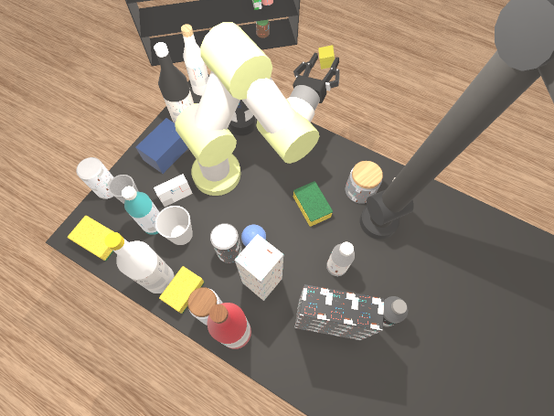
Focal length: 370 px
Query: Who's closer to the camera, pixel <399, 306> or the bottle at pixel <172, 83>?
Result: pixel <399, 306>
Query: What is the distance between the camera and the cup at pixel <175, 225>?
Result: 100.2 centimetres
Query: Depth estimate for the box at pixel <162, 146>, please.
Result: 103.5 centimetres
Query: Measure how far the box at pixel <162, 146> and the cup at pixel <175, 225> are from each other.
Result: 22.6 centimetres
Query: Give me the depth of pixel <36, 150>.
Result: 185.2 centimetres
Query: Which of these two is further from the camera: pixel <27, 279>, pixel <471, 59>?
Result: pixel <471, 59>
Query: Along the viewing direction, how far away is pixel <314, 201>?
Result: 100.2 centimetres
